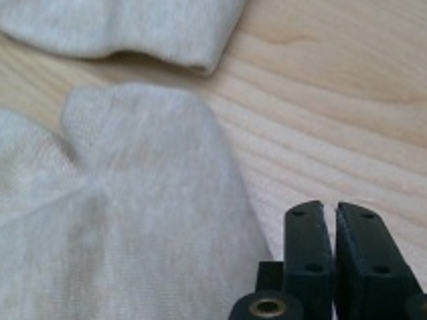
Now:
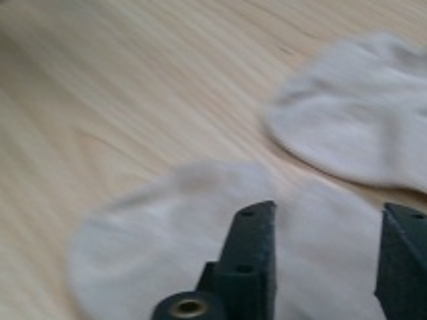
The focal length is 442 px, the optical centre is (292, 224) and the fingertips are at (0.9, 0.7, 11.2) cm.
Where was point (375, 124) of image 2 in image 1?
out of view
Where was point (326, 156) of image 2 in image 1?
[49, 35]
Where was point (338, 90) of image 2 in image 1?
out of view
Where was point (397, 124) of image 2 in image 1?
out of view
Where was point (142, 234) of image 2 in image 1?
out of view
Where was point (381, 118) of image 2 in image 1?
out of view
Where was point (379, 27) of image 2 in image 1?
out of view
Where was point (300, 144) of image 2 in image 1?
[19, 25]
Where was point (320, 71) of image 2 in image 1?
out of view
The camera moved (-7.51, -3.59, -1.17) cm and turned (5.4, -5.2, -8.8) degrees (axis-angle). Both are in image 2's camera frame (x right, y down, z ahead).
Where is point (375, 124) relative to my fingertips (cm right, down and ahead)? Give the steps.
Same point in image 1: out of view, so can't triangulate
Depth by eye ≈ 18.2 cm
Right of the camera = (x - centre x) × depth / focal length = (375 - 292) × 18.2 / 442 = 3.4 cm
Down from the camera = (y - centre y) × depth / focal length = (124 - 224) × 18.2 / 442 = -4.1 cm
Offset = (right, down, depth) - fingertips = (3.4, -4.1, 18.2) - (0.9, 0.7, 11.2) = (2.5, -4.8, 7.0) cm
Would closing now pinch that exact spot? no
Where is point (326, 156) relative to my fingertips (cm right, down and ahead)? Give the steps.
Same point in image 1: (49, 35)
Lens distortion: small
With the camera's turn undone = (49, 35) rotated by (-5.4, 5.2, 8.8) degrees = (132, 60)
Parallax in x = 132 - 326 = -194 px
Pixels from centre = 132 - 292 = -160 px
Depth = (focal length × move right - pixels from centre × move ahead) / parallax = (442 × (-7.51) - (-160) × (-1.17)) / (-194) = (-3319.42 - 187.2) / (-194) = -3506.62 / (-194) = 18.1 cm
Right of the camera = (x - centre x) × depth / focal length = (326 - 292) × 18.1 / 442 = 1.4 cm
Down from the camera = (y - centre y) × depth / focal length = (156 - 224) × 18.1 / 442 = -2.8 cm
Offset = (right, down, depth) - fingertips = (1.4, -2.8, 18.1) - (0.9, 0.7, 11.2) = (0.5, -3.5, 6.9) cm
Would closing now pinch that exact spot? no
